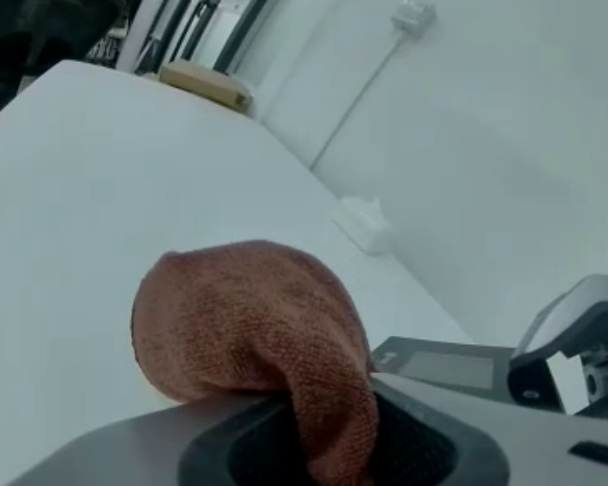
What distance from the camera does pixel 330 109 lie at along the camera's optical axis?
674 mm

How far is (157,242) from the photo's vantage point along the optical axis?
0.20 m

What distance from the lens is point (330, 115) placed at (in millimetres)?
674

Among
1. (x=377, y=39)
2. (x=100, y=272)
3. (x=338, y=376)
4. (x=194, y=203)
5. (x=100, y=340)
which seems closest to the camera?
(x=338, y=376)

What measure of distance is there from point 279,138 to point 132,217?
0.68 metres

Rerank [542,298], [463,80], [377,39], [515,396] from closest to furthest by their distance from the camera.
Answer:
[515,396], [542,298], [463,80], [377,39]

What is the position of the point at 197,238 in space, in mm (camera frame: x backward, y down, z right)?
(-226, -4, -98)

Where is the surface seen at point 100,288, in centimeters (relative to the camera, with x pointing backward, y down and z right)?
(-13.8, 2.8, -13.0)

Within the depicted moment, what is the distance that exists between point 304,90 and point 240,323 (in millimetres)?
823

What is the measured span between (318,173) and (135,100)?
0.47m

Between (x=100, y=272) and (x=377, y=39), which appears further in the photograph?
(x=377, y=39)

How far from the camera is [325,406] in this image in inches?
2.91

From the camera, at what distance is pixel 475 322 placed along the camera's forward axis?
430 mm

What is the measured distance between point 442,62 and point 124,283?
0.72 meters

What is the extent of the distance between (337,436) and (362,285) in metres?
0.25

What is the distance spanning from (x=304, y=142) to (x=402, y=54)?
0.37 metres

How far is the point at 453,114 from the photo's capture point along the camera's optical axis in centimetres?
47.4

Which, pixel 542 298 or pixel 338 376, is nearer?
pixel 338 376

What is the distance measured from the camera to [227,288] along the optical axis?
0.312 feet

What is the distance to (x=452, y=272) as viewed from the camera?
0.47m

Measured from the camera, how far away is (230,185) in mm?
348

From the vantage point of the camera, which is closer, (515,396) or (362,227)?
(515,396)

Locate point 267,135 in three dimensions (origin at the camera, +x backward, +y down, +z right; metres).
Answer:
(-0.736, -0.326, -0.114)
